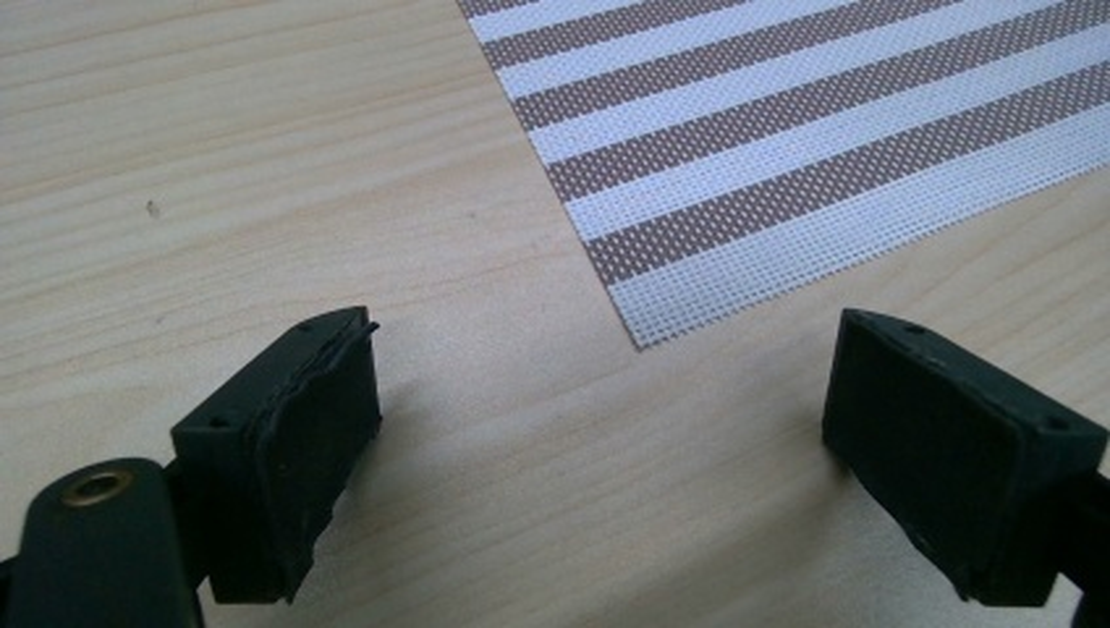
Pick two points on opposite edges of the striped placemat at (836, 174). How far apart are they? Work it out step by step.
Real span ≈ 12.0 cm
Edges: (548, 174), (1074, 174)
Apparent span = 1074 − 548 = 526 px
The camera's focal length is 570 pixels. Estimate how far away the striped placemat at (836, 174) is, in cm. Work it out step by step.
Distance = focal length × real span ÷ apparent span = 570 × 12.0 ÷ 526 = 13.0 cm
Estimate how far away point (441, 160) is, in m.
0.131
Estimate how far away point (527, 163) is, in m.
0.130
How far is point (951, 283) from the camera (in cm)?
11.6
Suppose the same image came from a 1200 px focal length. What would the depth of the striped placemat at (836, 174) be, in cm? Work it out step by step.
Distance = focal length × real span ÷ apparent span = 1200 × 12.0 ÷ 526 = 27.4 cm
